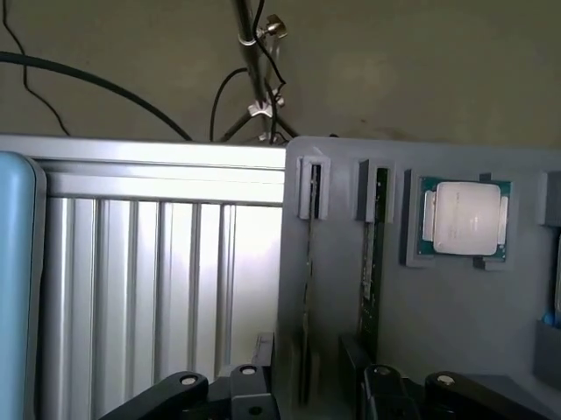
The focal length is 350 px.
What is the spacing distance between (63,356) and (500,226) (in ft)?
0.928

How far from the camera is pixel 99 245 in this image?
0.721 feet

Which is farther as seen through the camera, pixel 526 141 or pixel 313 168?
pixel 526 141

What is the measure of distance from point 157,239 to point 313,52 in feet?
3.316

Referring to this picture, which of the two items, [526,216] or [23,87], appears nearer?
[526,216]

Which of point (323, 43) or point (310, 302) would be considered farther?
point (323, 43)

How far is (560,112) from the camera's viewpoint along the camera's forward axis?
3.550ft

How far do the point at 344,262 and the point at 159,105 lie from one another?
1.035 metres

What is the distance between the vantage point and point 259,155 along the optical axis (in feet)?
0.715

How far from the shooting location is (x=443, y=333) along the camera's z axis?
0.704 feet

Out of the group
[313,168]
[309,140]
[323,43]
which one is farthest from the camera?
[323,43]

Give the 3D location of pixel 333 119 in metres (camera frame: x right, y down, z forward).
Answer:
(0.167, -0.295, 1.071)

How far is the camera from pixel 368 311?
0.200 metres

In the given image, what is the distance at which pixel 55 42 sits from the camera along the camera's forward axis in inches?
42.33

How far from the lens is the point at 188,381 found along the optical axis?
0.307 ft

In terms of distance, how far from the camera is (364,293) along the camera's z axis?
8.02 inches

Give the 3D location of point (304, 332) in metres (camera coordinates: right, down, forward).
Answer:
(0.014, 0.068, 0.197)

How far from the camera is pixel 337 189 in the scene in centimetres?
20.9

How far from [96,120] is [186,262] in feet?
3.447

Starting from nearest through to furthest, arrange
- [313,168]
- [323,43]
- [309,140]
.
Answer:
1. [313,168]
2. [309,140]
3. [323,43]

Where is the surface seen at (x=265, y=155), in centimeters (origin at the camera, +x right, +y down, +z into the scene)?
(-0.9, -3.7, 21.8)

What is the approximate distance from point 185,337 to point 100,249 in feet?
0.257

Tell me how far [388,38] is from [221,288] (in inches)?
43.71
